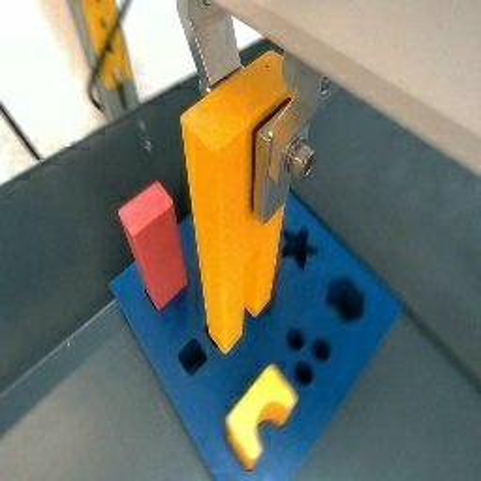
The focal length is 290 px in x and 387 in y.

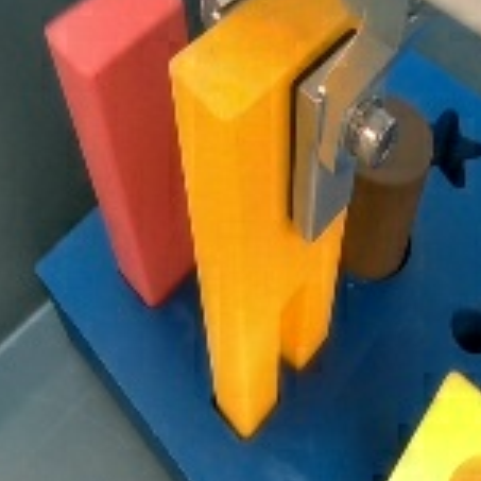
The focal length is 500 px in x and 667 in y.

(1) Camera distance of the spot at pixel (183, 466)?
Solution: 0.193 m
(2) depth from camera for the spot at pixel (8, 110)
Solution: 0.248 m
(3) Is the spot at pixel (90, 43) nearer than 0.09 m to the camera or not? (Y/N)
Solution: N
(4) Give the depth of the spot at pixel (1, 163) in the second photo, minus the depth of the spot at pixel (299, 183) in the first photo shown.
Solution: -0.190 m
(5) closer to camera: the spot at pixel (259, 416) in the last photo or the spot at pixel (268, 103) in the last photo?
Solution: The spot at pixel (268, 103) in the last photo
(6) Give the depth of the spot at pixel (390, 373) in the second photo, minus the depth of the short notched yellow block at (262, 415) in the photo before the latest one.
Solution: -0.032 m
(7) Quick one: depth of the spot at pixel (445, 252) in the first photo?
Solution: 0.337 m
